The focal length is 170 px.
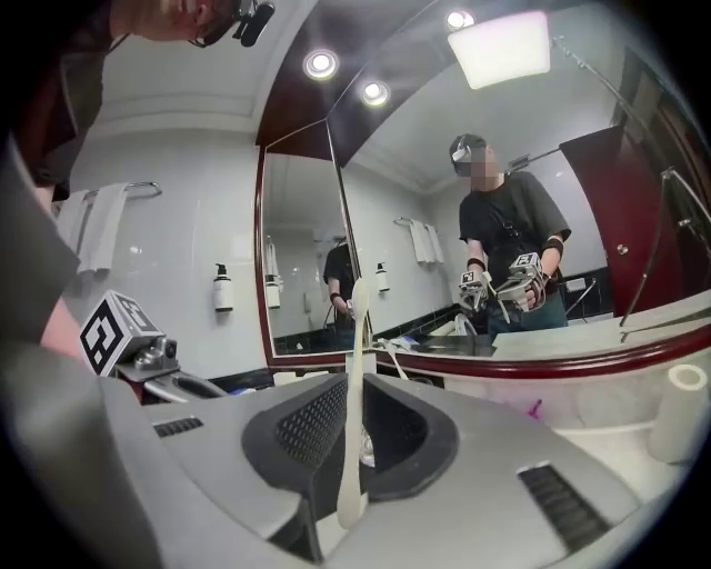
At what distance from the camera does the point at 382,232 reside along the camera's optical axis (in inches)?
43.63

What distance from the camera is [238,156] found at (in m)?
0.596

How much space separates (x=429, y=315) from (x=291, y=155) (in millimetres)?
1462

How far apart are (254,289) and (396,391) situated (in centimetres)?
65.5

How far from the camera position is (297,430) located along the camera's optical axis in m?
0.054

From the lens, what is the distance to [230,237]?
1.821 ft

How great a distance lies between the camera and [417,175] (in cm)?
142.0

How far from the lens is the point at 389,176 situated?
131.8cm

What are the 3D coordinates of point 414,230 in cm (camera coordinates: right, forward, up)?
(46.6, 127.8, 47.7)

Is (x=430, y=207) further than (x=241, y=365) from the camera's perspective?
Yes

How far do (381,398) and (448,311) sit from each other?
165.4 centimetres

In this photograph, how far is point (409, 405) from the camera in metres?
0.062

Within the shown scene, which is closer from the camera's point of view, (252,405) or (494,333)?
(252,405)

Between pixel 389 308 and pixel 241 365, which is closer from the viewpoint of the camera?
pixel 241 365

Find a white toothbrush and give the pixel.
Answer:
(357, 378)

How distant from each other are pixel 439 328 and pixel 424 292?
342 millimetres

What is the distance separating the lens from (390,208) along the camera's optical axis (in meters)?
1.232

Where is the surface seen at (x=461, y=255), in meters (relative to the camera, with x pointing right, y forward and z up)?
(1.026, 1.481, 0.338)
